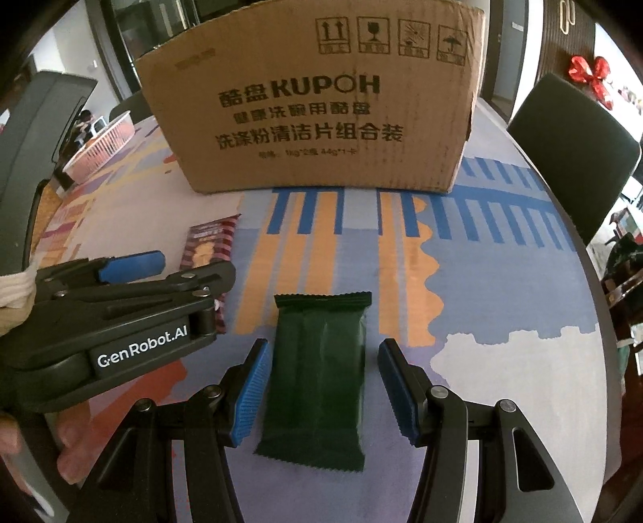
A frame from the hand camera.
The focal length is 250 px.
distance from camera to the cardboard box seen at (321, 105)? Round it.
About 13 centimetres.
How far into the scene is the tabletop seen at (502, 281), counting from the camera? Round it.
About 13 centimetres.
Estimate depth: pixel (502, 324). Round it.
About 12 centimetres.
Quick check: how far is pixel (504, 196) from the cardboard box seen at (321, 105)? Round it.
About 17 centimetres.
